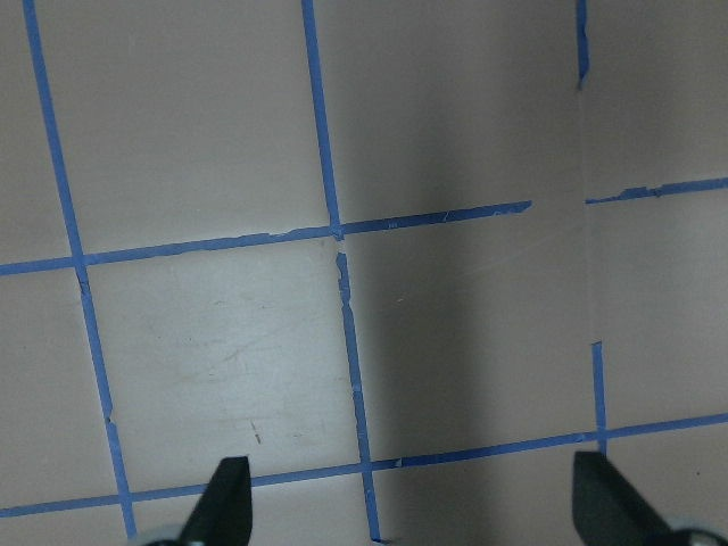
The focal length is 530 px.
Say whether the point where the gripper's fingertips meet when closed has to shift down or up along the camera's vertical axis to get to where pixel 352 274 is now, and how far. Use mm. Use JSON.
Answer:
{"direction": "up", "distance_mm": 58}

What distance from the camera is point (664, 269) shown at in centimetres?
51.1

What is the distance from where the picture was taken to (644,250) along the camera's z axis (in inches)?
19.98

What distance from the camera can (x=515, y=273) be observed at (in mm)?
505

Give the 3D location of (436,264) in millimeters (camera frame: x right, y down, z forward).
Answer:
(65, -10, 500)

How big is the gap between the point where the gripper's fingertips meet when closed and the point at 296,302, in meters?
0.349

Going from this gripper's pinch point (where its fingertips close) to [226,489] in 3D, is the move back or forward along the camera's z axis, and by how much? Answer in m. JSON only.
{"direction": "back", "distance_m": 0.035}

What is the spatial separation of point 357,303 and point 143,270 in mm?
200

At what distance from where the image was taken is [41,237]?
18.87 inches

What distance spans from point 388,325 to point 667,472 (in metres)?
0.330

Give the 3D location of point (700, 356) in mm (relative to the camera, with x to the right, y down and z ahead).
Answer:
(333, 82, 526)

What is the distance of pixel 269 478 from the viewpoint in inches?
20.58

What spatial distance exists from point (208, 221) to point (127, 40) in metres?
0.169

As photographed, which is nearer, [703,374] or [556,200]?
[556,200]

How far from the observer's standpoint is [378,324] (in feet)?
1.659

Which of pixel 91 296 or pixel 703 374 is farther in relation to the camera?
pixel 703 374

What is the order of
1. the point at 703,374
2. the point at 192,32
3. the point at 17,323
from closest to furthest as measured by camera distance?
the point at 192,32 < the point at 17,323 < the point at 703,374

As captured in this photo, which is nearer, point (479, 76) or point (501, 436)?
point (479, 76)

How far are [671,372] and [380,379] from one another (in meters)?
0.292

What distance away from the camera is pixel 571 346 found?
0.518m

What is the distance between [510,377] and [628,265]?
157mm

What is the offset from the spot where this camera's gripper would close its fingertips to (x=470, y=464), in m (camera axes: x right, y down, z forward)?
(0.091, 0.133, 0.371)

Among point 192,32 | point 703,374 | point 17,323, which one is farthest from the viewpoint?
point 703,374

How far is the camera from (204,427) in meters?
0.512

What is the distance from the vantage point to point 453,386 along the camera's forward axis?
0.518m

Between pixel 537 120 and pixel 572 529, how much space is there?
1.363 feet

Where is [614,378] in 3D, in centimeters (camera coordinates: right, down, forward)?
(24.6, 10.3, 52.5)
